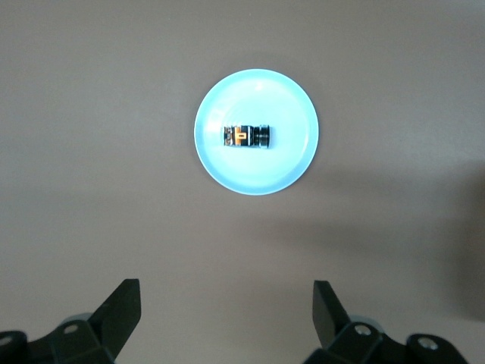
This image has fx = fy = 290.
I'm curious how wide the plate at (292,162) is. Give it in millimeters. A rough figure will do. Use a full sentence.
For the plate at (292,162), the width is 186 mm.
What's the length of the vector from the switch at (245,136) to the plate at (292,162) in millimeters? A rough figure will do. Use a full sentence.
Measured point to point, the switch at (245,136) and the plate at (292,162) are 84 mm apart.
